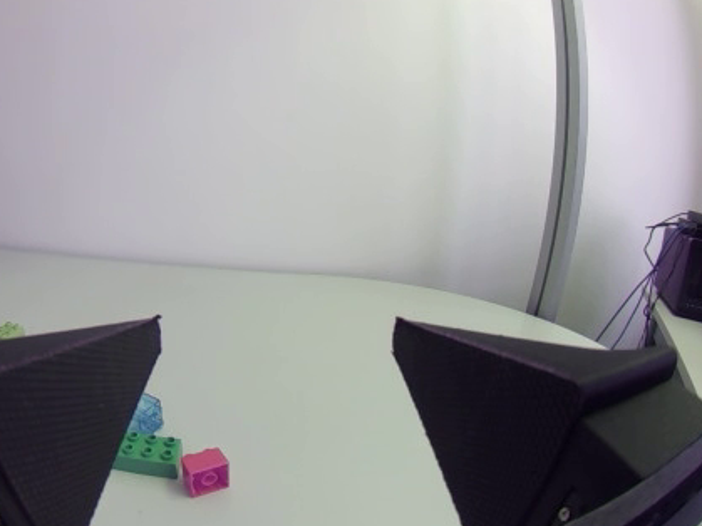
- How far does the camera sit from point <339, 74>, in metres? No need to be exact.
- approx. 0.71 m
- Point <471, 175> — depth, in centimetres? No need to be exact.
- approx. 84 cm
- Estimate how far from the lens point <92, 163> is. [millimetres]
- approx. 654 mm
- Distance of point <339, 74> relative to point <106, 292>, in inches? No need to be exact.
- approx. 24 in
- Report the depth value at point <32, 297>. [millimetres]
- approx. 462 mm
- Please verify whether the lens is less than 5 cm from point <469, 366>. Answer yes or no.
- no
